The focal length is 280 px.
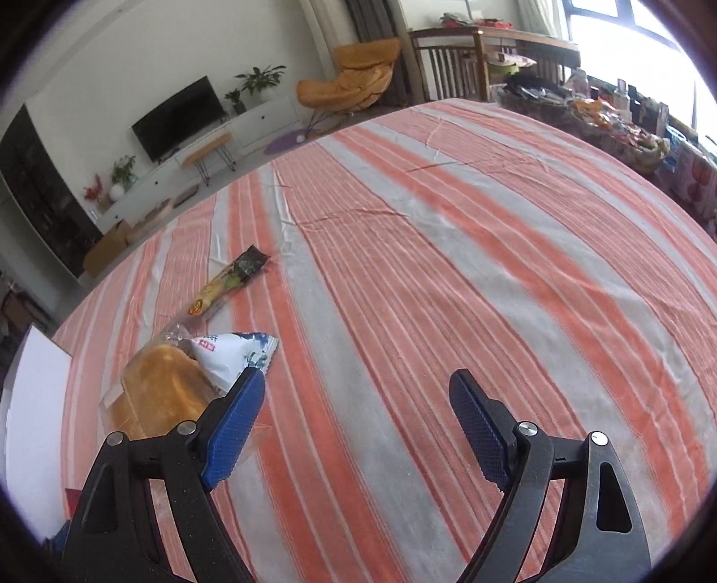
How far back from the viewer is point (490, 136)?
29.5 cm

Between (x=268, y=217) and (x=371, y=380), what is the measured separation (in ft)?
0.745

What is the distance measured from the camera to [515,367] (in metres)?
0.129

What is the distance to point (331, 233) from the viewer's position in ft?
0.788

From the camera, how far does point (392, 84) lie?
5.919 feet

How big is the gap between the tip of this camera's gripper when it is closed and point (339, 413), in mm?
33

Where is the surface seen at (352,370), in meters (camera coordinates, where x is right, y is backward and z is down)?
(-0.002, -0.157, 0.043)

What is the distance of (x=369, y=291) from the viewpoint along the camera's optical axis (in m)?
0.189

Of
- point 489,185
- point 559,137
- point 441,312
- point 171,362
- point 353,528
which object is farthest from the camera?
point 559,137

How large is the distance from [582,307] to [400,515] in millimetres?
162

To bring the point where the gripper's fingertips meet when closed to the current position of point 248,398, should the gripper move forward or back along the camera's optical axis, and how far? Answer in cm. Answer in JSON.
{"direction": "back", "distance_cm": 3.1}

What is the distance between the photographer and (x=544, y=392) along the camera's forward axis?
0.377 ft

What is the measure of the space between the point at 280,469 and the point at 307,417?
0.035 metres

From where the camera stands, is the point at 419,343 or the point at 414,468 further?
the point at 419,343

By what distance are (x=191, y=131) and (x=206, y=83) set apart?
1.636 feet

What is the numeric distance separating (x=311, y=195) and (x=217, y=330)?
18.1cm

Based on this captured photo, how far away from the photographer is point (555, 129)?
11.08 inches

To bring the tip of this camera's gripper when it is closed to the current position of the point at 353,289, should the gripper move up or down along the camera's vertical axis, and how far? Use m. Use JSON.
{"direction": "up", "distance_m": 0.042}

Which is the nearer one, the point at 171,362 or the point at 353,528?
the point at 353,528

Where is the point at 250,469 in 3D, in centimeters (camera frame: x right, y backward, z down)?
(-6.2, -13.2, 10.2)

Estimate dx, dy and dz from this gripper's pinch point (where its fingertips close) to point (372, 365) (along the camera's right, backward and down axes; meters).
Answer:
(0.009, -0.026, 0.003)

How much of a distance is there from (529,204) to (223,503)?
324mm

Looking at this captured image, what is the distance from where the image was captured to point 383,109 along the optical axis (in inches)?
75.82

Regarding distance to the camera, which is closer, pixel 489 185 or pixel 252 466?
pixel 252 466

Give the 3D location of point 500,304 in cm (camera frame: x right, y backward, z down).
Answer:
(9.0, -15.4, 0.5)

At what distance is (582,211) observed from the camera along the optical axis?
17.8 cm

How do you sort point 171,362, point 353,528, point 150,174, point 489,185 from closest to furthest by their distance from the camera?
point 353,528 < point 171,362 < point 489,185 < point 150,174
